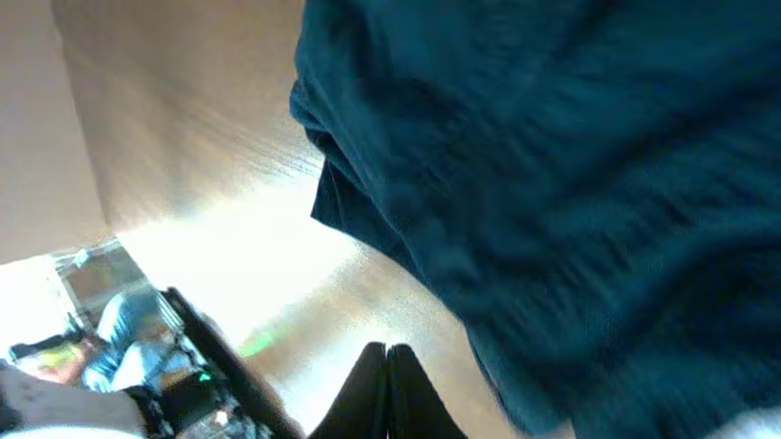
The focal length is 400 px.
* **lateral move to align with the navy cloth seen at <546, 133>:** Right: 7 centimeters
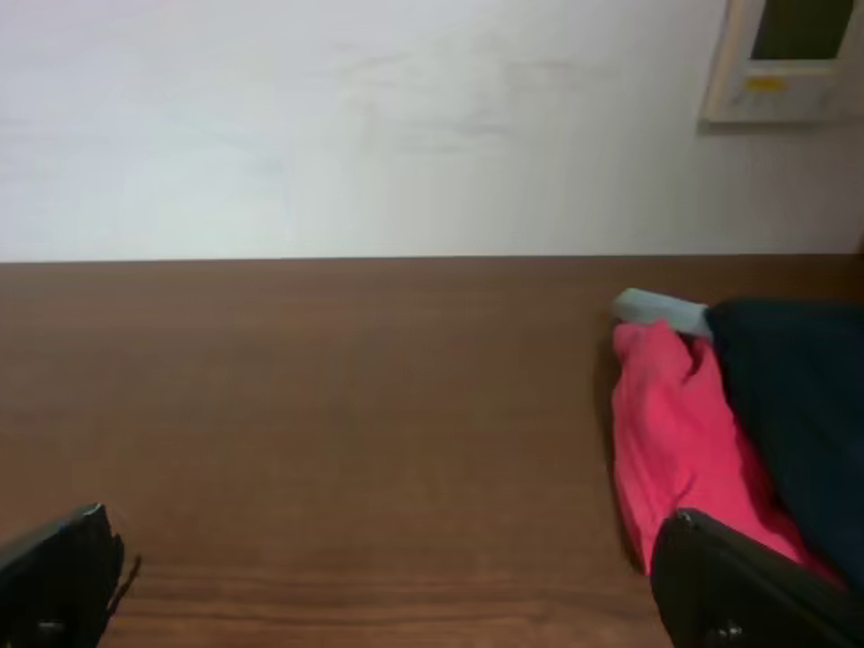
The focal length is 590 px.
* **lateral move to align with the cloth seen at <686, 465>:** Right: 16 centimeters
